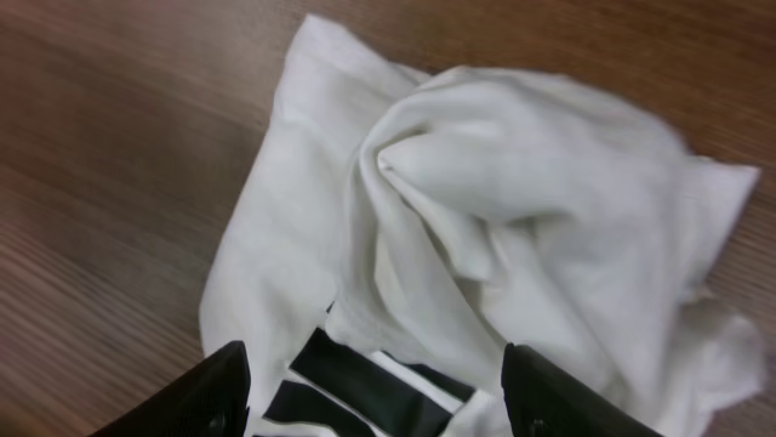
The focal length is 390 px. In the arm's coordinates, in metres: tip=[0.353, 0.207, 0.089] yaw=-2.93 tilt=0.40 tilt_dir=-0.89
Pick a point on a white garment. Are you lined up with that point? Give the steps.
White garment: pixel (475, 202)
Going straight down, the gripper lands at: (409, 306)
Error right in the picture ~ 0.022 m
Error up in the picture ~ 0.037 m
Picture right, in the arm's axes = (cos(yaw), sin(yaw)) = (cos(-2.93), sin(-2.93)) = (-0.978, -0.210)
Picture up, in the arm's axes = (-sin(yaw), cos(yaw)) = (0.210, -0.978)
Move = error right * picture right + error up * picture up = 0.022 * (-0.978, -0.210) + 0.037 * (0.210, -0.978) = (-0.014, -0.041) m
New position = tip + move = (0.353, 0.207) + (-0.014, -0.041) = (0.339, 0.166) m
Distance to move = sqrt((-0.014)**2 + (-0.041)**2) = 0.043 m
Lined up (within 0.02 m)? 0.043 >= 0.02, so no
